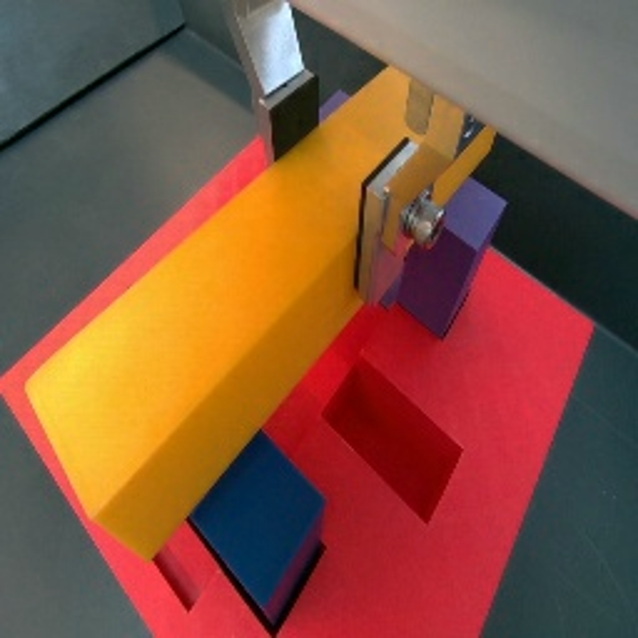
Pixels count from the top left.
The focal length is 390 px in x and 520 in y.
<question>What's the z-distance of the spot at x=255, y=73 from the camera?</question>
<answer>Approximately 122 millimetres.</answer>
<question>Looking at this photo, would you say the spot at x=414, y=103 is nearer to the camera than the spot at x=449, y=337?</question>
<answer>Yes.</answer>
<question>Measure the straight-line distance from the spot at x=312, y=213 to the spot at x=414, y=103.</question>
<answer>Approximately 39 millimetres.</answer>
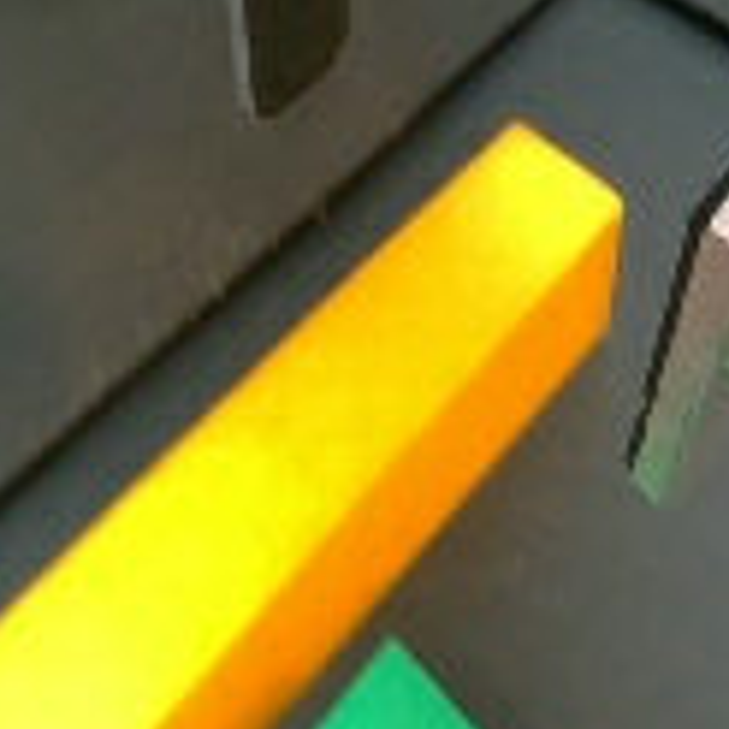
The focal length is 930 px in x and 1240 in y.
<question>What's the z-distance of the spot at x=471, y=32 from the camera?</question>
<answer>Approximately 318 millimetres.</answer>
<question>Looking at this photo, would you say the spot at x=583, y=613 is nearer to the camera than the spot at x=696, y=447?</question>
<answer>No.</answer>
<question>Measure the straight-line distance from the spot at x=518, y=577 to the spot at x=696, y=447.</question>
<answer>Approximately 97 millimetres.</answer>
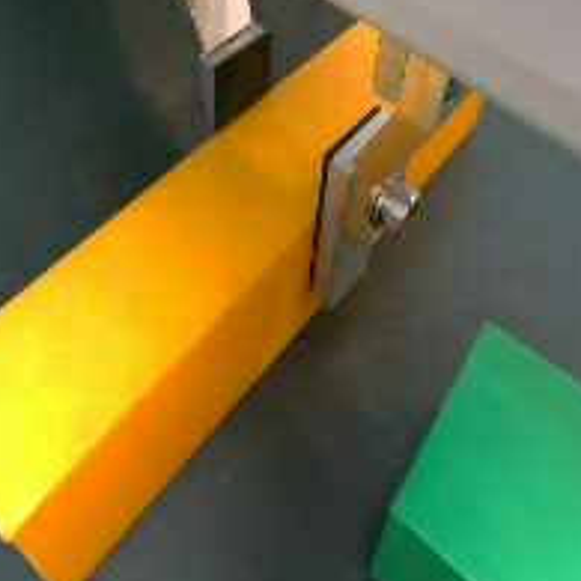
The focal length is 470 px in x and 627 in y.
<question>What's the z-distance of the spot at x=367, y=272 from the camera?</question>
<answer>Approximately 162 millimetres.</answer>
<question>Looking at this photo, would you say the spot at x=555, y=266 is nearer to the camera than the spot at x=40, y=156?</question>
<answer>No.</answer>
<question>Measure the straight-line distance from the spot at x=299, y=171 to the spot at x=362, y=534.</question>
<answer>Approximately 73 millimetres.</answer>
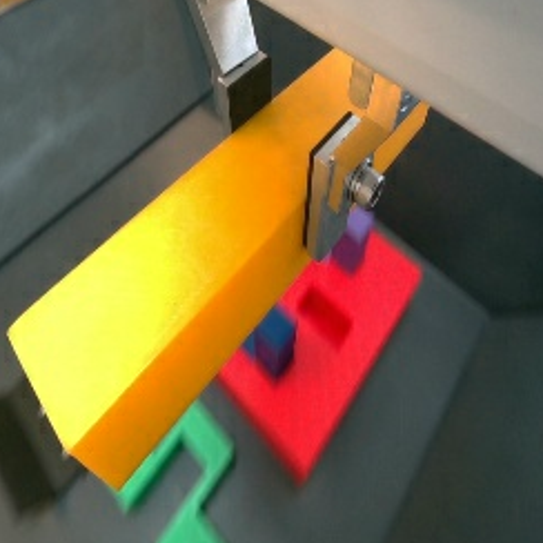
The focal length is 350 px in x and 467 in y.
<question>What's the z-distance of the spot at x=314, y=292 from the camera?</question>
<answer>Approximately 422 millimetres.</answer>
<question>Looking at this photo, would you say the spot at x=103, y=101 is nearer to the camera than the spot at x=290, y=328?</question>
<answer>No.</answer>
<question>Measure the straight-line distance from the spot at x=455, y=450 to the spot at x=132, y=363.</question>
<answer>Approximately 370 millimetres.</answer>
